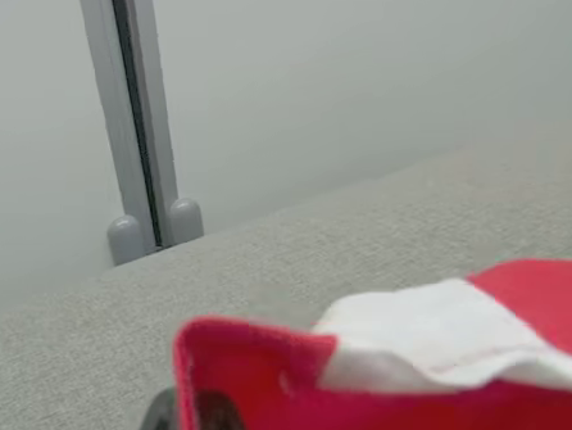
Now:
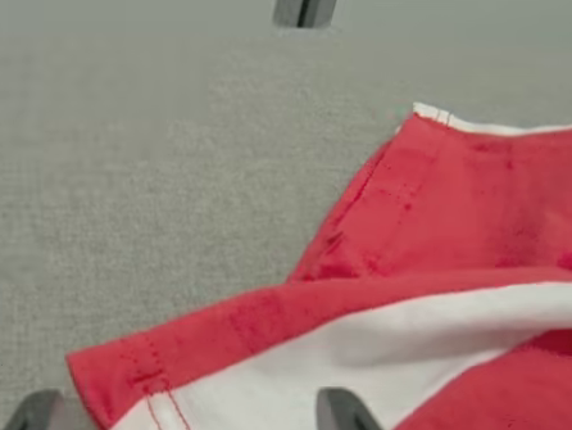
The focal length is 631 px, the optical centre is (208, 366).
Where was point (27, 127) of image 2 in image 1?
out of view
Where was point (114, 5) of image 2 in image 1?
out of view
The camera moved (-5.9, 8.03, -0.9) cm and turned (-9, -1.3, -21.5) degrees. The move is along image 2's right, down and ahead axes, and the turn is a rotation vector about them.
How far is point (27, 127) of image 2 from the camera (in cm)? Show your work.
Same point in image 1: out of view, so can't triangulate
Depth ≈ 24.8 cm
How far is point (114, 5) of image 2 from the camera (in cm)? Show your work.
Same point in image 1: out of view, so can't triangulate
Depth ≈ 63.7 cm
